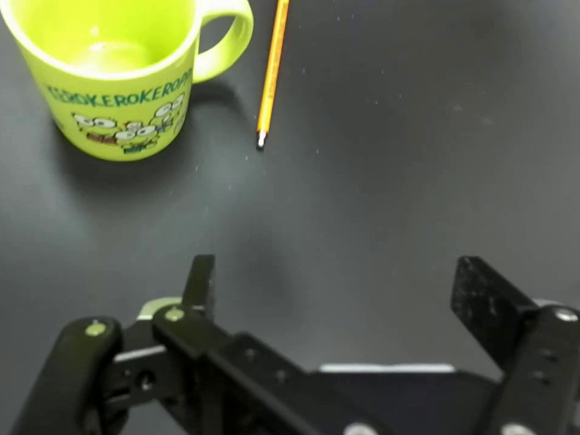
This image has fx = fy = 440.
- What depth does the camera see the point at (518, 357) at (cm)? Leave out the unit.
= 9.5
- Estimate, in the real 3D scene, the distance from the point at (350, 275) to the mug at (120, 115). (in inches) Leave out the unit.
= 6.8
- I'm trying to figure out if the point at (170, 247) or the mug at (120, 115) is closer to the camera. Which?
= mug at (120, 115)
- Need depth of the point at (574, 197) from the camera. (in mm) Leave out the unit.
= 367
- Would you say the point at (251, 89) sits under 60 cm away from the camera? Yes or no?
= Yes
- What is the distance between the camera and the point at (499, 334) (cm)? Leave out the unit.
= 13.8
